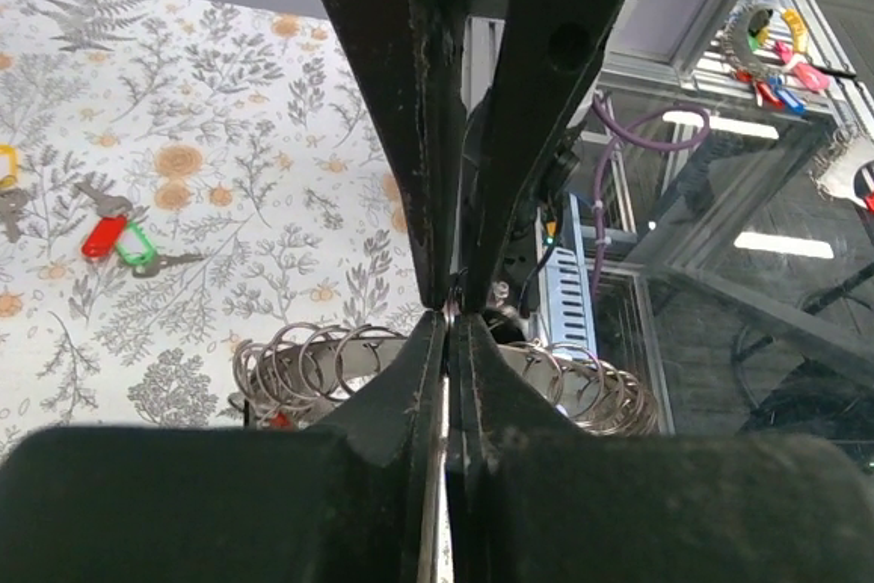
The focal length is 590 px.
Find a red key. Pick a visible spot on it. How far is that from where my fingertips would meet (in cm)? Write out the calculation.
Where the fingertips would meet: at (444, 326), depth: about 14.9 cm
Red key: at (109, 230), depth: about 46.6 cm
Forward = object depth - fingertip depth = 46.6 - 14.9 = 31.7 cm
Right of the fingertips: about -27.6 cm
Down from the fingertips: about -3.6 cm
Straight-line distance = sqrt(forward^2 + right^2 + down^2) = sqrt(31.7^2 + (-27.6)^2 + (-3.6)^2) = 42.2 cm
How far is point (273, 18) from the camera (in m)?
0.662
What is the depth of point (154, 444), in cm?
3.3
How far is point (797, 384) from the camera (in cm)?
51.7
